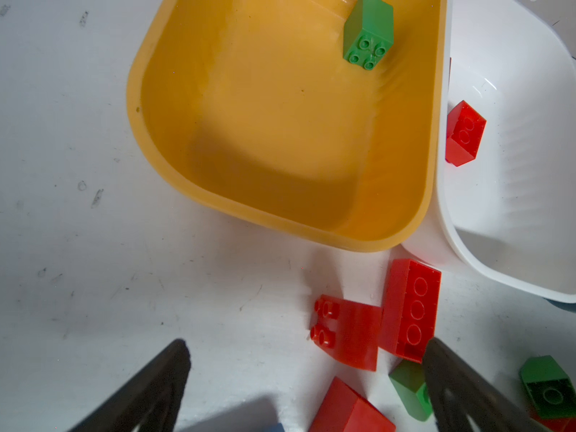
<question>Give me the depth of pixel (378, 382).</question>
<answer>7.1 inches</answer>
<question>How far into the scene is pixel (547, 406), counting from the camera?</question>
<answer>7.8 inches</answer>
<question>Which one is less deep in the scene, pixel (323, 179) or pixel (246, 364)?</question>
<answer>pixel (246, 364)</answer>
